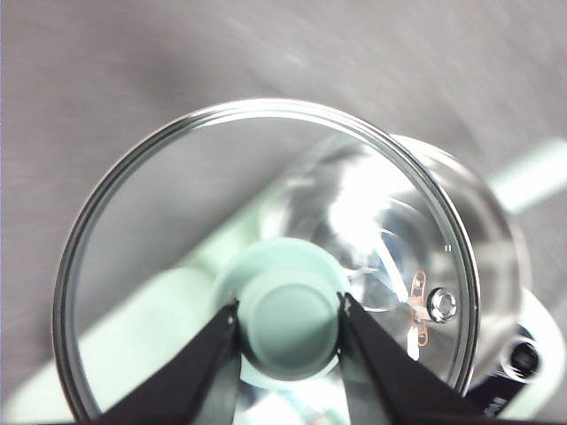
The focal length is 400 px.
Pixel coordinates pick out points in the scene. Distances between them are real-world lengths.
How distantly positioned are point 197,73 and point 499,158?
0.31 metres

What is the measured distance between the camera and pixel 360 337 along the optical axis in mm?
93

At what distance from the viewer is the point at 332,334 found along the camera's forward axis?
0.349ft

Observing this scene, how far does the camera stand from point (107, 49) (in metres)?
0.40

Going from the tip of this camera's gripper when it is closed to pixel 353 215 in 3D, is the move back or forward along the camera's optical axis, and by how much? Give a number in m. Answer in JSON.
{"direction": "forward", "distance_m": 0.042}

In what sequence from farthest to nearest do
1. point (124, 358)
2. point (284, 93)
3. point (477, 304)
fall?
point (284, 93) > point (124, 358) > point (477, 304)

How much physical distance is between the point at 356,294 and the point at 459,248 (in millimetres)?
43

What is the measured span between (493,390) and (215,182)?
0.29 metres

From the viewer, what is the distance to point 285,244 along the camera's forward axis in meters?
0.12

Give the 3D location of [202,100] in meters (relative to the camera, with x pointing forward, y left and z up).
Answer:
(0.395, 0.086, 0.110)

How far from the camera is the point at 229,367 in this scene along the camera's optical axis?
0.331ft

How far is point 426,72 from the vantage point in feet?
1.37

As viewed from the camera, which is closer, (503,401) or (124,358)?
(124,358)

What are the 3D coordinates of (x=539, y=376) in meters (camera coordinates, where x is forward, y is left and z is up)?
(0.309, -0.191, -0.126)

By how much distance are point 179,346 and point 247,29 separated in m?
0.31

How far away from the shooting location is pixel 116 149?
1.251ft

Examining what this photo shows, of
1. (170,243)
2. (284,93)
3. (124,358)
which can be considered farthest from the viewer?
(284,93)

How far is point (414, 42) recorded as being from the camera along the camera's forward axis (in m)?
0.42

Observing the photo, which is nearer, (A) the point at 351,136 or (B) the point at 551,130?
(A) the point at 351,136

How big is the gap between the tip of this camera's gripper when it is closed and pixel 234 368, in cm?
2.5

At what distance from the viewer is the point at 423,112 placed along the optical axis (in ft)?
1.34

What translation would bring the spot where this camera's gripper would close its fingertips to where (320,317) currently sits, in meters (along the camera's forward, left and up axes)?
(-0.017, -0.007, 0.002)

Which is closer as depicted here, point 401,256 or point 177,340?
point 401,256

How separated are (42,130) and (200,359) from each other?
0.38 metres

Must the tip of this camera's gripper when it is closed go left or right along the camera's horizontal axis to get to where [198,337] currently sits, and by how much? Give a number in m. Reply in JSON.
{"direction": "left", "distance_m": 0.023}

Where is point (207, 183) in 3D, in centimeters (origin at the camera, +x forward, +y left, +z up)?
(38.1, 7.8, 2.8)

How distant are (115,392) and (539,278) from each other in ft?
1.24
